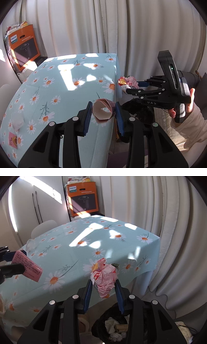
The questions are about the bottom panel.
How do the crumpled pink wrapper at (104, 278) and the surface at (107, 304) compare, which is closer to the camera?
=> crumpled pink wrapper at (104, 278)
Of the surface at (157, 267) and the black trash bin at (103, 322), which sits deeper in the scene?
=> surface at (157, 267)
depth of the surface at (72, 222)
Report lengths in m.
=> 0.536
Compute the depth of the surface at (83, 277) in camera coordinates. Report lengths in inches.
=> 6.2
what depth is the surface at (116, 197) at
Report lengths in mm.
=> 665
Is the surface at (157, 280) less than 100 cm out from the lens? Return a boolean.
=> true
